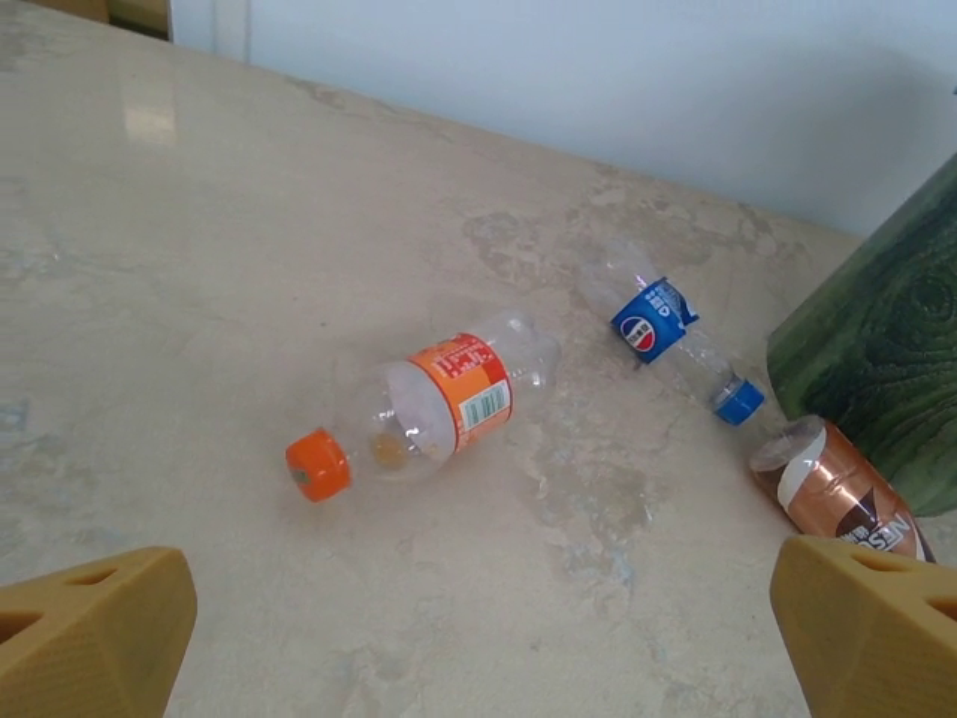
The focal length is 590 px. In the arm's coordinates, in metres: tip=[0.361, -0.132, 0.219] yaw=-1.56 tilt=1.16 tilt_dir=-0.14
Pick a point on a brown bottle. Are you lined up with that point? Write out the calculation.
Brown bottle: pixel (835, 497)
Going straight down, the gripper lands: below the picture
Error right in the picture ≈ 0.275 m
Error up in the picture ≈ 0.121 m
Picture right, in the arm's axes = (cos(yaw), sin(yaw)) = (cos(-1.56), sin(-1.56)) = (0.011, -1.000)
Picture up, in the arm's axes = (-sin(yaw), cos(yaw)) = (1.000, 0.011)
Move = error right × picture right + error up × picture up = 0.275 × (0.011, -1.000) + 0.121 × (1.000, 0.011) = (0.124, -0.274) m
Goal = tip + move = (0.361, -0.132) + (0.124, -0.274) = (0.485, -0.406) m
Distance to move = √(0.124² + (-0.274)²) = 0.301 m
Lined up (within 0.02 m)? 0.301 ≥ 0.02, so no
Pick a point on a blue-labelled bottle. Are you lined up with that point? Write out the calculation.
Blue-labelled bottle: pixel (622, 287)
Going straight down, the gripper lands: below the picture
Error right in the picture ≈ 0.164 m
Error up in the picture ≈ 0.269 m
Picture right, in the arm's axes = (cos(yaw), sin(yaw)) = (cos(-1.56), sin(-1.56)) = (0.011, -1.000)
Picture up, in the arm's axes = (-sin(yaw), cos(yaw)) = (1.000, 0.011)
Move = error right × picture right + error up × picture up = 0.164 × (0.011, -1.000) + 0.269 × (1.000, 0.011) = (0.271, -0.161) m
Goal = tip + move = (0.361, -0.132) + (0.271, -0.161) = (0.632, -0.293) m
Distance to move = √(0.271² + (-0.161)²) = 0.315 m
Lined up (within 0.02 m)? 0.315 ≥ 0.02, so no
